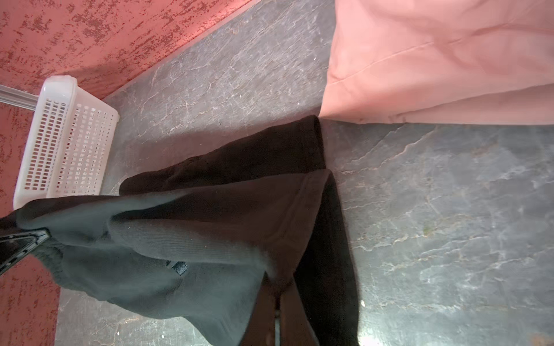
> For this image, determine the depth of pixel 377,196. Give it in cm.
About 21.6 centimetres
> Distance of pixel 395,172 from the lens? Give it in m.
About 0.211 metres
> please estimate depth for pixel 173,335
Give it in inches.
About 13.3 inches
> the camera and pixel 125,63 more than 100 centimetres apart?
No
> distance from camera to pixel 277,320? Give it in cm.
About 6.7 centimetres
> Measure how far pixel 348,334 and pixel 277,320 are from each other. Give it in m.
About 0.197 metres
